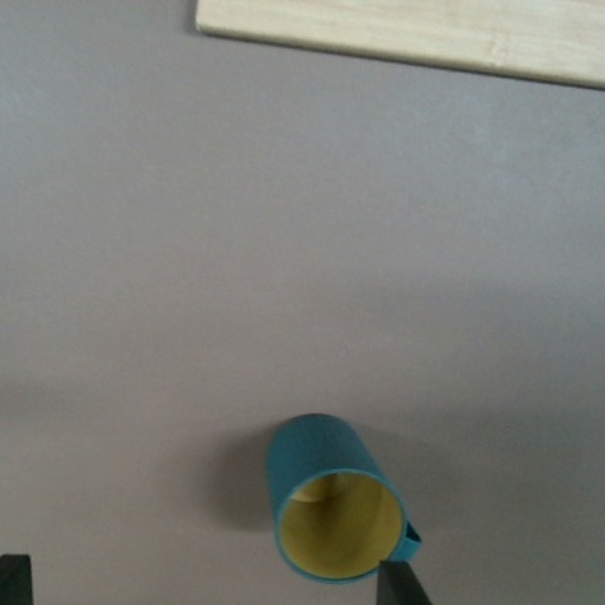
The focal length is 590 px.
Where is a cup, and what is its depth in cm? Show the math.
Location: (331, 510)
Edges: (294, 418), (363, 577)
Apparent size = sqrt((363 - 294)^2 + (577 - 418)^2) = 173 px
True size ≈ 11.9 cm
Depth = focal length * true size / apparent size = 590 * 11.9 / 173 = 40.6 cm
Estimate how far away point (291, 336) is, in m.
0.42
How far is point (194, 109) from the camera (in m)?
0.37
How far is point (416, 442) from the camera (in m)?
0.45
